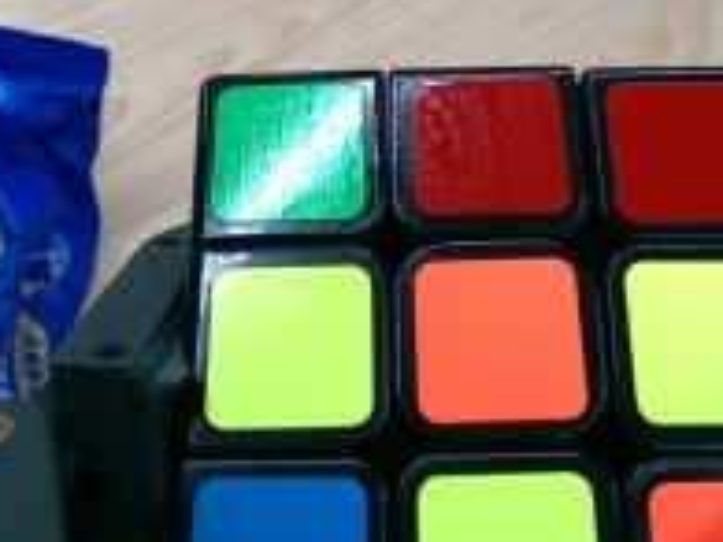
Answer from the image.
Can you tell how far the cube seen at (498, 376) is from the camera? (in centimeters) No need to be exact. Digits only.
8

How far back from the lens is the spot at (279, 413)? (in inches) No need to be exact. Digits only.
3

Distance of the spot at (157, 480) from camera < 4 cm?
No.

